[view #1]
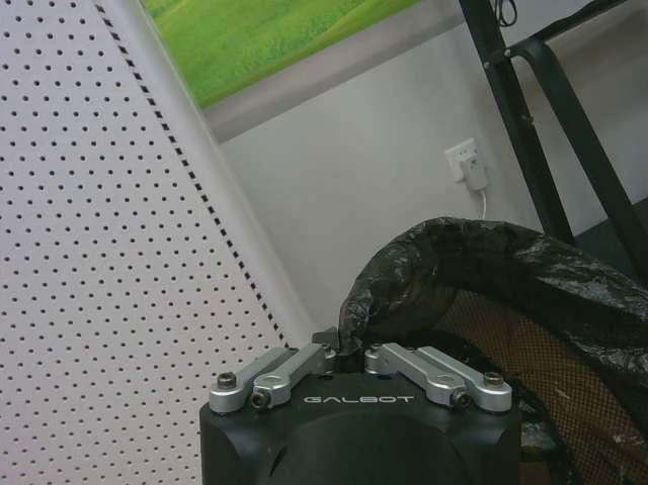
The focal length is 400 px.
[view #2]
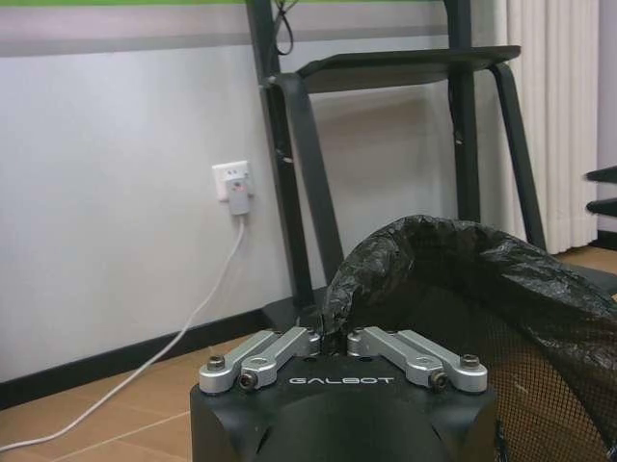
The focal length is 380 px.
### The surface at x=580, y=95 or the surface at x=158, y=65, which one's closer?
surface at x=158, y=65

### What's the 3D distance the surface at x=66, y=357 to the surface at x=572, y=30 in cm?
150.8

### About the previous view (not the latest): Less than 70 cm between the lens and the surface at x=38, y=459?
Yep

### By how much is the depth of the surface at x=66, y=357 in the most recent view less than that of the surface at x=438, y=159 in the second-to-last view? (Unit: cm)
16.2

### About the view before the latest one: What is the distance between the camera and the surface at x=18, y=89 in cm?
38.9

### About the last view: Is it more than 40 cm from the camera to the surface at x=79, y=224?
Yep

